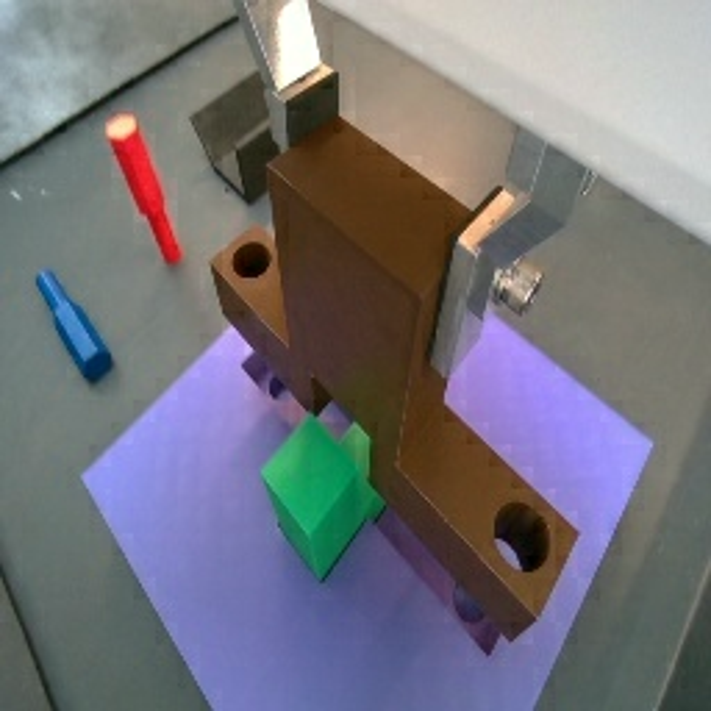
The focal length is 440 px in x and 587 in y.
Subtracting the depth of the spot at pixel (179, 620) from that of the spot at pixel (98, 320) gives 15.4 centimetres.
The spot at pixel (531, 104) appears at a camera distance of 6.6 centimetres.
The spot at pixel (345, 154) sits 14.3 centimetres from the camera.
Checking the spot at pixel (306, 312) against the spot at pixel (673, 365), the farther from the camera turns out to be the spot at pixel (673, 365).
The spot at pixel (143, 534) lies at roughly 22.9 centimetres from the camera.
